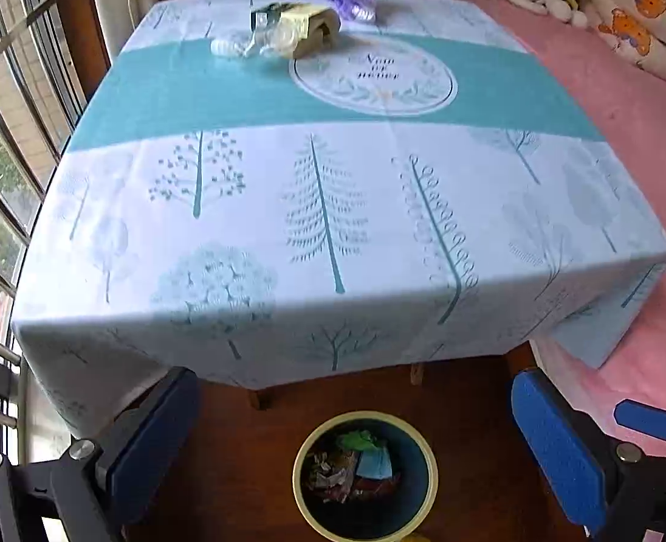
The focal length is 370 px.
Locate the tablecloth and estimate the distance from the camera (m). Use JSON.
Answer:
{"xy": [328, 193], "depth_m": 0.293}

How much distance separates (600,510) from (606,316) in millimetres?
449

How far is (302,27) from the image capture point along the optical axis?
0.374 metres

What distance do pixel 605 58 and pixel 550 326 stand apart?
4.235ft

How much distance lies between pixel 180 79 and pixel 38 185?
0.502m

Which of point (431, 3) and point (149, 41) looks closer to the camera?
point (149, 41)

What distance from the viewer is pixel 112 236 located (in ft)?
0.854

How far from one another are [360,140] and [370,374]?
67.2cm

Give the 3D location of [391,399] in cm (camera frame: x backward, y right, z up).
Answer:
(-85.1, 13.8, -30.9)

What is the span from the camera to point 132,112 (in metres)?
0.341

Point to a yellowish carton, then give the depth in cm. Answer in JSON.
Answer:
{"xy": [307, 27], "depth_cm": 37.1}

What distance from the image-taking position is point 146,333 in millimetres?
241

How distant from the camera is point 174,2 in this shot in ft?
1.719

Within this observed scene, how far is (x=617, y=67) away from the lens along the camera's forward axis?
0.932 metres

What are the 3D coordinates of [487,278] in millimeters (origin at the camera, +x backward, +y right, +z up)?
(-262, 114, -6)

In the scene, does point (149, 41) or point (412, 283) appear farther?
point (149, 41)

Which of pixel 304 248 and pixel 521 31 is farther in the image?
pixel 521 31

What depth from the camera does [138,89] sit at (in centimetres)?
36.3

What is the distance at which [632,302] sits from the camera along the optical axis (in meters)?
0.357
